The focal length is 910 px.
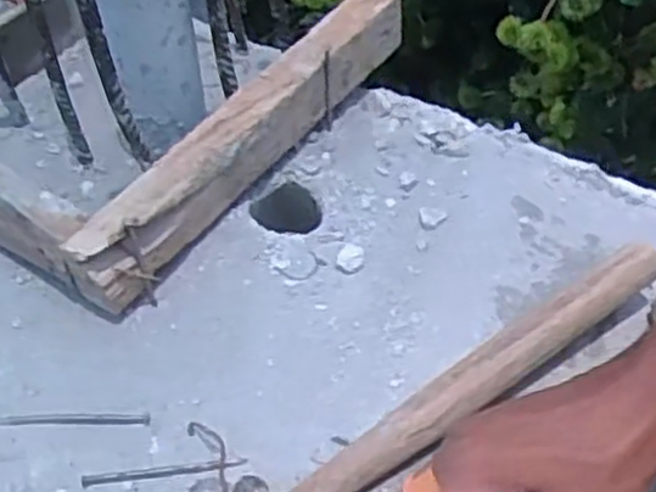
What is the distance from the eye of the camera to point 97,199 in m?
0.751

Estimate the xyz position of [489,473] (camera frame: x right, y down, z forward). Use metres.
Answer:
(0.070, 0.099, 0.396)

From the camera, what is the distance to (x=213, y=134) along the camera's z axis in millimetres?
695

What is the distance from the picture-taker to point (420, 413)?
572mm

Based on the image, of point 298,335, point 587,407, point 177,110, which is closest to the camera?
point 587,407

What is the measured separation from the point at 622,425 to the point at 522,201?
0.364 m

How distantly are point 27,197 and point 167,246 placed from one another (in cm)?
11.0

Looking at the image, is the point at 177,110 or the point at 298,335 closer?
the point at 298,335

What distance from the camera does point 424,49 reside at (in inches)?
72.02

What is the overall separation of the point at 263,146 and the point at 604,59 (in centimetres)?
73.3

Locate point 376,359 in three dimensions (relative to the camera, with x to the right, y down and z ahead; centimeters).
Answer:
(3.4, 8.1, 64.3)

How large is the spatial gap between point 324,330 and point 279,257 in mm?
75

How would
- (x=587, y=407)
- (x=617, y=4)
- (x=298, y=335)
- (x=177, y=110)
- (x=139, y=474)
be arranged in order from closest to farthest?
1. (x=587, y=407)
2. (x=139, y=474)
3. (x=298, y=335)
4. (x=177, y=110)
5. (x=617, y=4)

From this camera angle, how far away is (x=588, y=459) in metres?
0.389

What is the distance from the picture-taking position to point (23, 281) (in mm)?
701

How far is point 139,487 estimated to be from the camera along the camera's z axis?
577 millimetres

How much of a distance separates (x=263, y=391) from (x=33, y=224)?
0.207m

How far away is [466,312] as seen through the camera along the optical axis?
665 millimetres

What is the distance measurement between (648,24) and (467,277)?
36.77 inches

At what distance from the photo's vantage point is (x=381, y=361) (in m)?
0.643

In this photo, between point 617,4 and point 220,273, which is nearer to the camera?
point 220,273

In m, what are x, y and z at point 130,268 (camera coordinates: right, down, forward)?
(-0.142, 0.016, 0.649)
